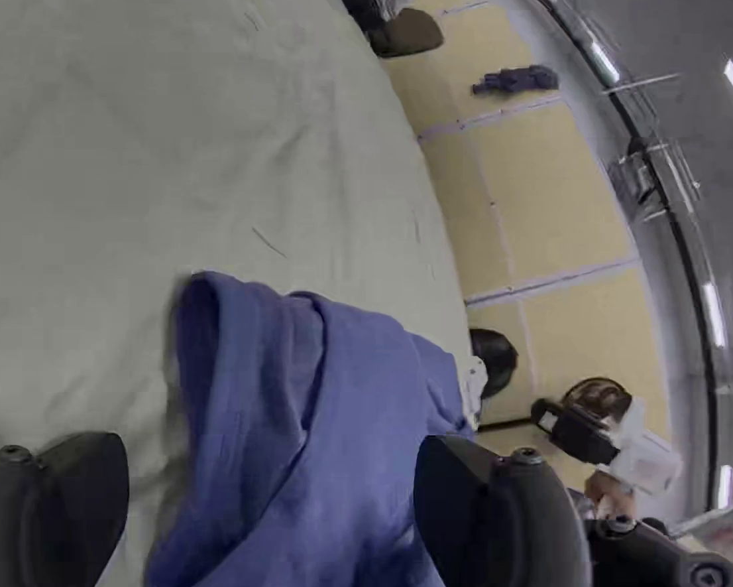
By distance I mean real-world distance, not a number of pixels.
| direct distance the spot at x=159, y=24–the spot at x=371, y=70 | 761 mm |
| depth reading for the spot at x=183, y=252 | 121 mm |
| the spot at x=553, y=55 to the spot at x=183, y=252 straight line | 8028 mm |
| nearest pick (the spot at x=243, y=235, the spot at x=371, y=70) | the spot at x=243, y=235 |
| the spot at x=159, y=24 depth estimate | 122 mm |
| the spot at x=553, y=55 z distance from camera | 5736 mm |
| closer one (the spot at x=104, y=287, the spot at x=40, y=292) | the spot at x=40, y=292 |
